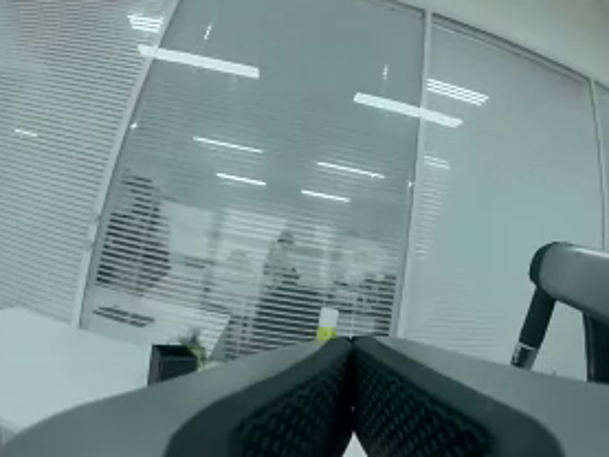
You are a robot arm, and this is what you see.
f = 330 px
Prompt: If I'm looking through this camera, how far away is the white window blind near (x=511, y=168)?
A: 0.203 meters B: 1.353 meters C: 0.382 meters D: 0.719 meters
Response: B: 1.353 meters

